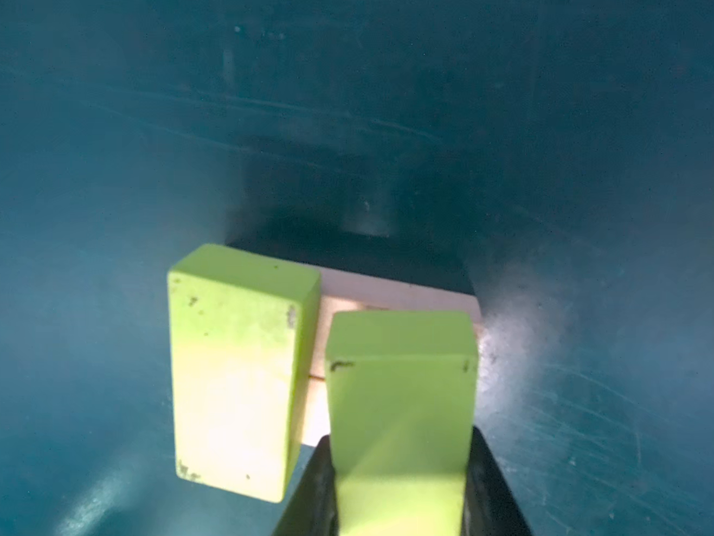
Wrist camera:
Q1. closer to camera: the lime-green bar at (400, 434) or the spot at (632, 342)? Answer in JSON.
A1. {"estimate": "lime-green bar at (400, 434)"}

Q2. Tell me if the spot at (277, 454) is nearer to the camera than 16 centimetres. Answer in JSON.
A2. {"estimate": true}

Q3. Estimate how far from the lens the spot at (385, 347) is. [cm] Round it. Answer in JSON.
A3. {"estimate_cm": 7}

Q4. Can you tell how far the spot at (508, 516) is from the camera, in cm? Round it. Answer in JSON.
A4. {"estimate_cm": 7}

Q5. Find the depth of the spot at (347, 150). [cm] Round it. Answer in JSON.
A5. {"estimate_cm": 9}

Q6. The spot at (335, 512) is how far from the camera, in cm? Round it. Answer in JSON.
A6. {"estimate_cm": 9}

